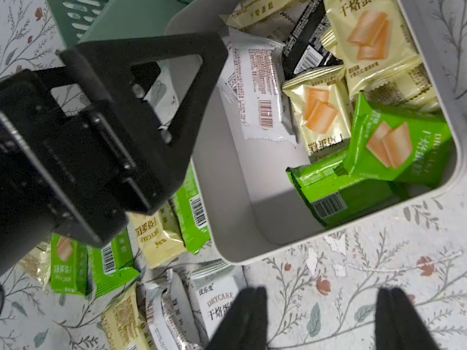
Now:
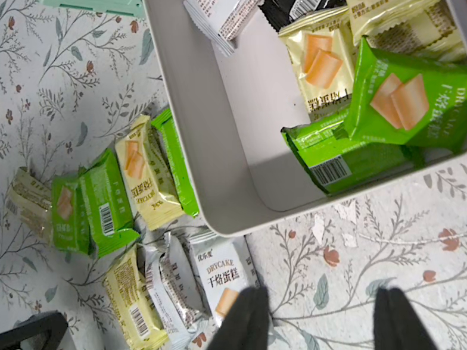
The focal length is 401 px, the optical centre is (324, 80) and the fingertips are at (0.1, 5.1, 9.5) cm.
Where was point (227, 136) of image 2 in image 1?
[233, 175]
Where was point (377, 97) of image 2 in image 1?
[371, 140]
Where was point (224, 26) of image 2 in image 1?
[232, 76]
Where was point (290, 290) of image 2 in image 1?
[285, 320]
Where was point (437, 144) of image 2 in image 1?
[418, 181]
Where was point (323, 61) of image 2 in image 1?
[321, 110]
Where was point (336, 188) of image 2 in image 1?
[333, 221]
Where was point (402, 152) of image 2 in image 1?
[390, 187]
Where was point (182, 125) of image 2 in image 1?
[194, 165]
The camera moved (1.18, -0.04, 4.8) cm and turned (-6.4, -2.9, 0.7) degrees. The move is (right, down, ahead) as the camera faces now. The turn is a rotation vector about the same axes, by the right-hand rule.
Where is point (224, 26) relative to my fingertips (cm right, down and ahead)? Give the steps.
In image 1: (232, 76)
Lens distortion: small
Corrected for the turn = (232, 76) rotated by (6.4, 2.9, -0.7) degrees = (252, 32)
Disparity in x = 252 - 224 = 28 px
Pixels from centre = 252 - 324 = -72 px
Depth = (focal length * move right - pixels from centre * move ahead) / disparity = (401 * 1.18 - (-72) * 4.8) / 28 = (473.18 - (-345.6)) / 28 = 818.78 / 28 = 29.2 cm
Right of the camera: about -7.3 cm
Down from the camera: about -3.6 cm
Offset = (right, down, depth) - fingertips = (-7.3, -3.6, 29.2) - (0.1, 5.1, 9.5) = (-7.4, -8.7, 19.7) cm
Between the fingers? no
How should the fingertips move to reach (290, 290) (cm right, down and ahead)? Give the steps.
In image 1: (285, 320)
Lens distortion: small, but non-square pixels can throw off triangulation
Depth by eye: about 29.0 cm
Right of the camera: about -2.5 cm
Down from the camera: about 14.3 cm
Offset = (right, down, depth) - fingertips = (-2.5, 14.3, 29.0) - (0.1, 5.1, 9.5) = (-2.6, 9.2, 19.5) cm
Between the fingers? no
